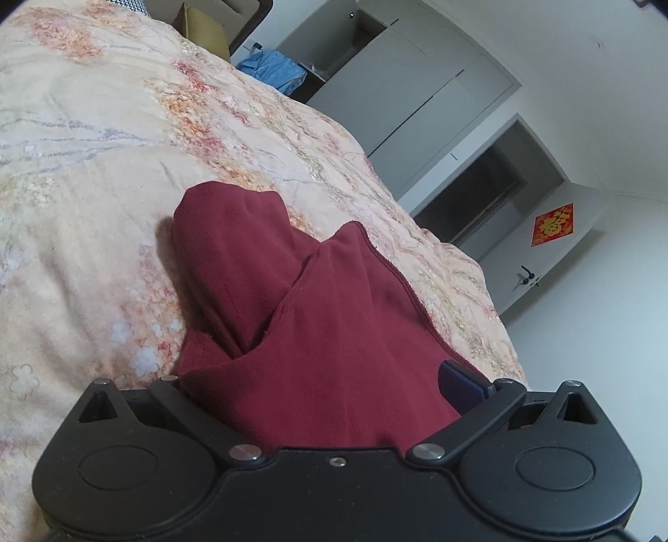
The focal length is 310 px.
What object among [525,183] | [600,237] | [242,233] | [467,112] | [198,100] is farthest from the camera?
[525,183]

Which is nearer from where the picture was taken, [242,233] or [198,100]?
[242,233]

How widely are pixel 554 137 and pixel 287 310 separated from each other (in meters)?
3.34

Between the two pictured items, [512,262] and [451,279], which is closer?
[451,279]

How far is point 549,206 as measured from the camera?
7.769 ft

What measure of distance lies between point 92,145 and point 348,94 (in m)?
2.94

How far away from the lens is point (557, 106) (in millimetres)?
2132

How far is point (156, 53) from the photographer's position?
346mm

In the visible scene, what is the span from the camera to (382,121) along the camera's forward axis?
2555mm

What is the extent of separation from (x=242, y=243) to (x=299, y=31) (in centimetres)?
306.7

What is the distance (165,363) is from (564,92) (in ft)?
11.38

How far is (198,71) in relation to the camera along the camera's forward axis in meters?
0.47

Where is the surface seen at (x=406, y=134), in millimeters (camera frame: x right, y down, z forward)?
(607, -1360, 2565)

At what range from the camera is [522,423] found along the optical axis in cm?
7.6

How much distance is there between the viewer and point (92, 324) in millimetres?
82

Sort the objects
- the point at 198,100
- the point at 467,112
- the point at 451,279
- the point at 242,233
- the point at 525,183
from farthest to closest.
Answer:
the point at 525,183
the point at 467,112
the point at 451,279
the point at 198,100
the point at 242,233

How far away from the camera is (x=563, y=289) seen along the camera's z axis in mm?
2086

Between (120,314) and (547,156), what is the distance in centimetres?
340.8

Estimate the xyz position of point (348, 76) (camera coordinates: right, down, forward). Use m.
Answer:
(0.086, -1.963, 2.473)

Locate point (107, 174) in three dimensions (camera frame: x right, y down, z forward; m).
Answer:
(-0.127, -0.061, 0.128)

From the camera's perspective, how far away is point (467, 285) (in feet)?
3.38

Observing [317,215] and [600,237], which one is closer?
[317,215]

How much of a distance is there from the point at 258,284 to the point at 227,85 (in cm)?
68.0
